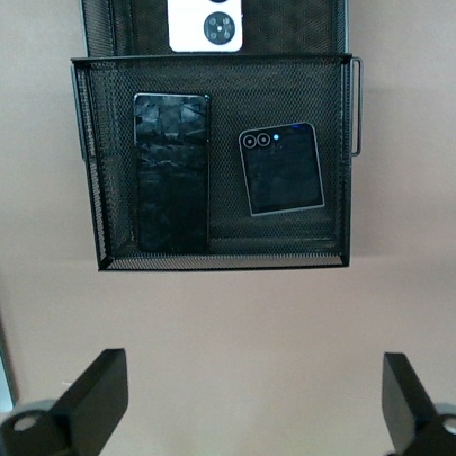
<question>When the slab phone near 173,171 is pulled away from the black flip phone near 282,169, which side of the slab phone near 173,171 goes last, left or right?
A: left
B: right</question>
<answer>B</answer>
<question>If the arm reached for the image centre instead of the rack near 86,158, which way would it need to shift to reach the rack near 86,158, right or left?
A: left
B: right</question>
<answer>A</answer>
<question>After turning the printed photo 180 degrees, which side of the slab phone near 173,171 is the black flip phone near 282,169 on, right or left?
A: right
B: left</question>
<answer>B</answer>
